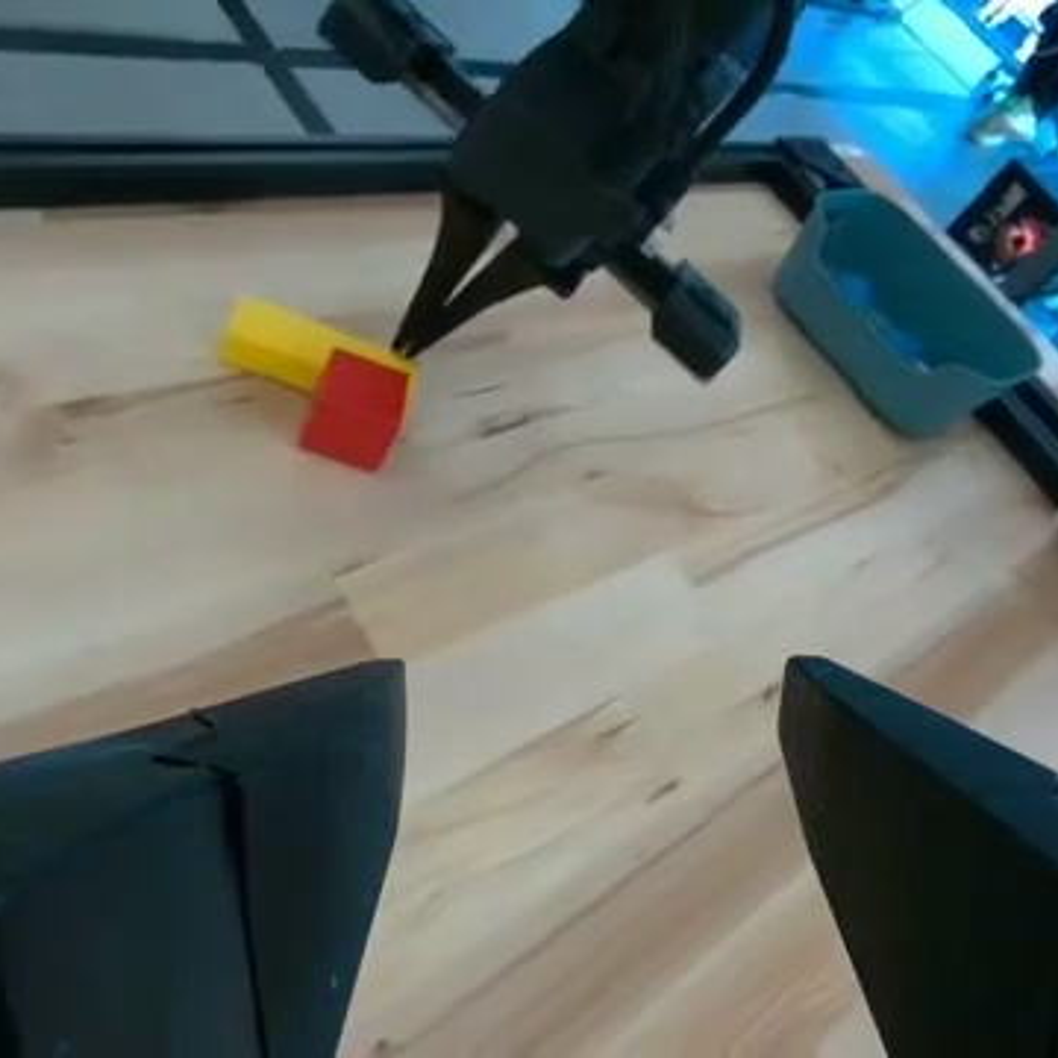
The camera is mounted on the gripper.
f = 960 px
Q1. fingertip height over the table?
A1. Approximately 18.5 centimetres.

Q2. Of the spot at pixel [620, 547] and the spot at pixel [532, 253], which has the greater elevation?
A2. The spot at pixel [532, 253].

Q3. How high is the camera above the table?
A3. Approximately 27.1 centimetres.

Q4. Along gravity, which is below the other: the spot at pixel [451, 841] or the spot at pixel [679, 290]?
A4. The spot at pixel [451, 841].

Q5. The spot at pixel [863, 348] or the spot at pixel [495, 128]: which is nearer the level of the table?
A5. The spot at pixel [863, 348].

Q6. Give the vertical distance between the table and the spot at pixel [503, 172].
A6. Approximately 10.6 centimetres.

